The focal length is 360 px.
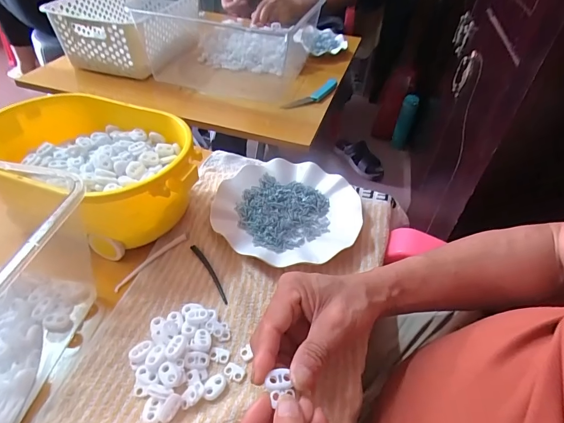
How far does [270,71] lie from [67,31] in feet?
1.306

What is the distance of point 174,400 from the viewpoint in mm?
297

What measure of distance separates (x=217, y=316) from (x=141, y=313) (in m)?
0.077

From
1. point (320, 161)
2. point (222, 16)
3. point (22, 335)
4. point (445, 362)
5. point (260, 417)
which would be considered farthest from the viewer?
point (320, 161)

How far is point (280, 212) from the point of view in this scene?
46.0cm

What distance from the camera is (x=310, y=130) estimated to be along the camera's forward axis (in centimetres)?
65.9

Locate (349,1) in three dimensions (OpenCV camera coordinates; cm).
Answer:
(25.7, -79.8, 135.9)

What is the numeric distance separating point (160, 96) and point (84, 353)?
512 mm

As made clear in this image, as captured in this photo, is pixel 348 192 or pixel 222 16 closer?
pixel 348 192

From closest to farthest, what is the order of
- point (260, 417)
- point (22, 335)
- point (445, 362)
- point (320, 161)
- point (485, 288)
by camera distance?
point (260, 417), point (445, 362), point (22, 335), point (485, 288), point (320, 161)

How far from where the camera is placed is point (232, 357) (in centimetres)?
33.5

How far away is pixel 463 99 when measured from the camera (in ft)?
2.383

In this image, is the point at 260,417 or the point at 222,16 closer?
the point at 260,417

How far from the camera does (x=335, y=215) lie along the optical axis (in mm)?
463

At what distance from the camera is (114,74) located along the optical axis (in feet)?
2.418

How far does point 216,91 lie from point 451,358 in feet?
2.090

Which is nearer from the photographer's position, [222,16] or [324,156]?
[222,16]

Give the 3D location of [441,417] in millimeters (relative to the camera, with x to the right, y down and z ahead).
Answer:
(112, 144, 250)

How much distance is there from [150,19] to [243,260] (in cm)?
52.7

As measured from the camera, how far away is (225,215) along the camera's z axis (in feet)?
1.444

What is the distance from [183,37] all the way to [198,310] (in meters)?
0.671

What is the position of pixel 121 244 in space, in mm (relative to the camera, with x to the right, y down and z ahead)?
(-173, 35, 388)

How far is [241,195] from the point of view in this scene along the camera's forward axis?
476 millimetres
